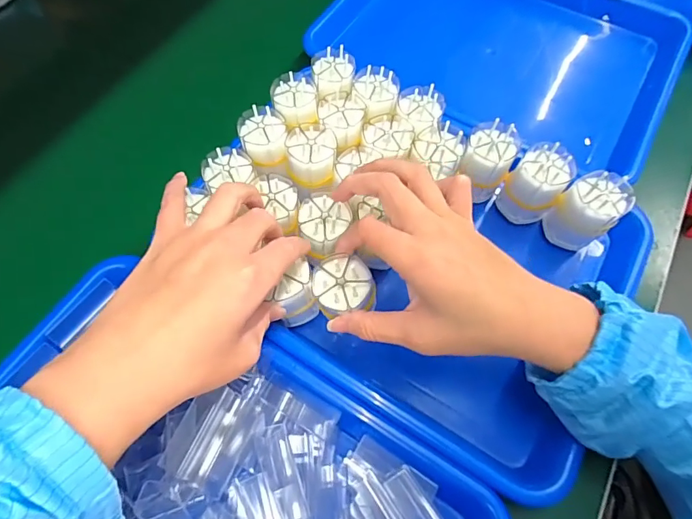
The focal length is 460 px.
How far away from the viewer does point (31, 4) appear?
1.167 metres

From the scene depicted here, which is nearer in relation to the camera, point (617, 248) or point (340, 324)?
point (340, 324)

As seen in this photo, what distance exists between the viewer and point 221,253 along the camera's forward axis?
0.222 meters

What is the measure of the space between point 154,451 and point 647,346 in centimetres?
27.5

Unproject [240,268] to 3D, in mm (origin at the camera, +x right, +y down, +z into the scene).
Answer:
(-51, 4, 215)

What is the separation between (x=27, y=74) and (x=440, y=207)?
147.7cm

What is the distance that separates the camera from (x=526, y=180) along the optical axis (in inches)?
13.73

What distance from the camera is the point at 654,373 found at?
24.4 cm

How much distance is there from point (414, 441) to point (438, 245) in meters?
0.138

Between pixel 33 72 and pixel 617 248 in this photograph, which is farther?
pixel 33 72

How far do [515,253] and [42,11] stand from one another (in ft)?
4.796

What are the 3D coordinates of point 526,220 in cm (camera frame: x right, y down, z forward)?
(15.0, -3.4, 39.1)

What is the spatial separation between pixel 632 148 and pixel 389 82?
0.750 feet

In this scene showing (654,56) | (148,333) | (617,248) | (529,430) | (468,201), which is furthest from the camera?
(654,56)

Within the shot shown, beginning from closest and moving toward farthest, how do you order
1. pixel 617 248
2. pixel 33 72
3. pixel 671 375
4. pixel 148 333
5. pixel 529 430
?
pixel 148 333
pixel 671 375
pixel 529 430
pixel 617 248
pixel 33 72

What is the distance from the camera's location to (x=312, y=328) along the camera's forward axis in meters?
0.348

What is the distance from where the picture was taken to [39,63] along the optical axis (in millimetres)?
1259

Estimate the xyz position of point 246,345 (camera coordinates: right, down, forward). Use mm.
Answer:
(-52, 44, 239)

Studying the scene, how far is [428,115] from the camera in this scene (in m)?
0.361

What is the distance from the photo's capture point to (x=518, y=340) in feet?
0.858

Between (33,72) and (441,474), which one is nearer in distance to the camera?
(441,474)

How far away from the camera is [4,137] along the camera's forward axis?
125.9 cm

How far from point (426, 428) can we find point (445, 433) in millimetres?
12
